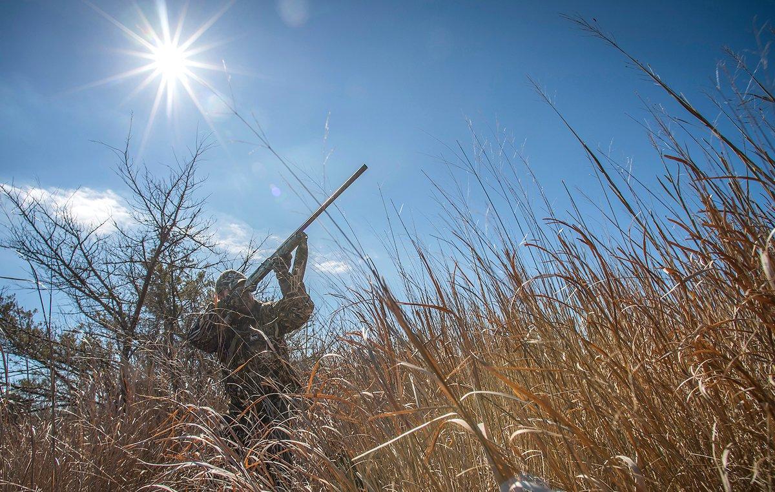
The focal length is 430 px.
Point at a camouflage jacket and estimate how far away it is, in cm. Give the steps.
Position in the image: (253, 339)
Opposite edges: (202, 350), (310, 314)
Apparent size = sqrt((310 - 202)^2 + (350 - 314)^2) = 114 px
Physical size ≈ 71.6 cm
Distance = focal length * physical size / apparent size = 430 * 71.6 / 114 = 270.1 cm
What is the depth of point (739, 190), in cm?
109.5
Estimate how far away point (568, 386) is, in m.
1.104
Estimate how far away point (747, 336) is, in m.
0.986
